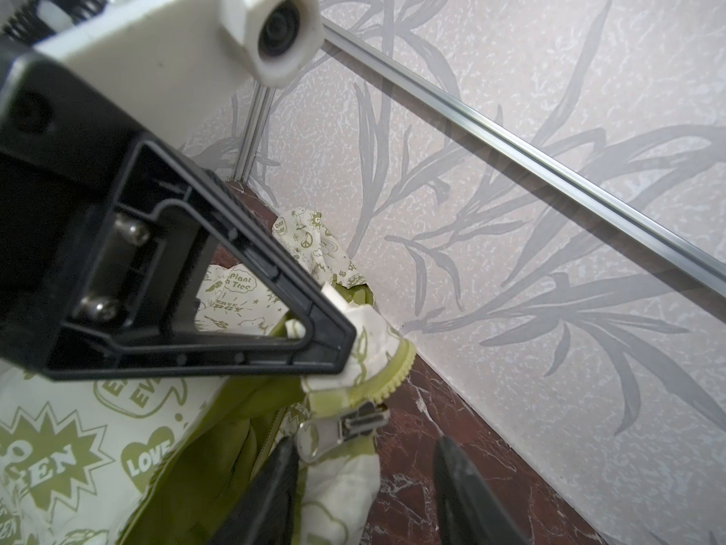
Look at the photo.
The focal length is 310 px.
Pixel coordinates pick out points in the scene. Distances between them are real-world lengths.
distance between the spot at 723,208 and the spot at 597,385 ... 28.5 centimetres
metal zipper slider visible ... 1
